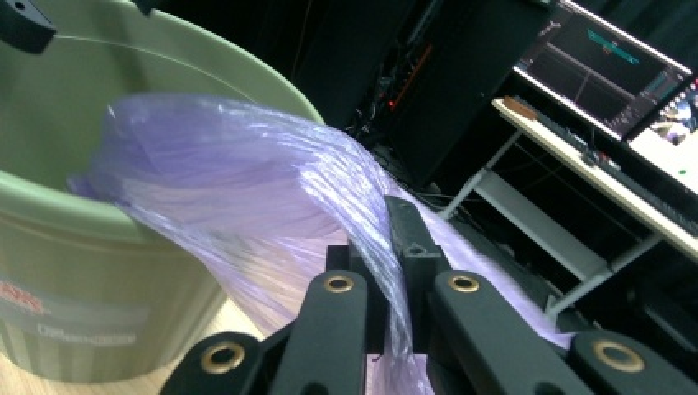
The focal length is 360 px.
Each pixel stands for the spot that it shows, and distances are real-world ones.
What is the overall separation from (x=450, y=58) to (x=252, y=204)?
1.945 metres

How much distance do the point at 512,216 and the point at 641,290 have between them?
0.617 metres

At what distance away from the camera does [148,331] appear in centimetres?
21.0

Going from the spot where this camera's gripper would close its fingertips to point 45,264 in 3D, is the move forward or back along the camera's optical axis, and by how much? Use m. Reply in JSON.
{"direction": "forward", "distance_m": 0.040}

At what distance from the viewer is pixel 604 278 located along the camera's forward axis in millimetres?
1696

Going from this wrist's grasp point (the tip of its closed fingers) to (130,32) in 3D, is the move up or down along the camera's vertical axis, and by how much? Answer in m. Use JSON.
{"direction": "up", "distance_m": 0.128}

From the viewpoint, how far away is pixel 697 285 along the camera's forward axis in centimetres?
169.8

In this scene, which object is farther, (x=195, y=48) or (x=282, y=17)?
(x=282, y=17)

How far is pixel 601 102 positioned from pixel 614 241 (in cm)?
70.8

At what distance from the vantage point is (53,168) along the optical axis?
0.267 m

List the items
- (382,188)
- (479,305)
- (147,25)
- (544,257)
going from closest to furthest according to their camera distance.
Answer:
1. (479,305)
2. (382,188)
3. (147,25)
4. (544,257)

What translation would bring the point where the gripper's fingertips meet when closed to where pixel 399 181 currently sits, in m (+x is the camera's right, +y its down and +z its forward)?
(0.293, -0.099, 2.010)

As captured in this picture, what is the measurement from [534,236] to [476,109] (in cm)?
76.6

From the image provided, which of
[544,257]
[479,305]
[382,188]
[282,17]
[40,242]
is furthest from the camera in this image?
[544,257]

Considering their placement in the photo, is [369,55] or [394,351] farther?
[369,55]

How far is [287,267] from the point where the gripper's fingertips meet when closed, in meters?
0.036

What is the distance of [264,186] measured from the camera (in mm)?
114

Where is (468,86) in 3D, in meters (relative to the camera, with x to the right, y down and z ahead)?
(0.566, -0.523, 1.681)

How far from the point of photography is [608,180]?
1364 mm

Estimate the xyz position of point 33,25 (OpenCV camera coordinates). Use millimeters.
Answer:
(-123, -67, 139)

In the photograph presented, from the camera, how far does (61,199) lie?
124 mm

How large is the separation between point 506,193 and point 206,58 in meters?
1.881

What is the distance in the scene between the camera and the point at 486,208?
6.991ft

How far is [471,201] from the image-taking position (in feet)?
7.083

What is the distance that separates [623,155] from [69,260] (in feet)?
6.623

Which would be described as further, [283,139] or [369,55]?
[369,55]

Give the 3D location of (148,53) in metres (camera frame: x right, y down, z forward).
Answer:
(-0.153, -0.111, 0.273)
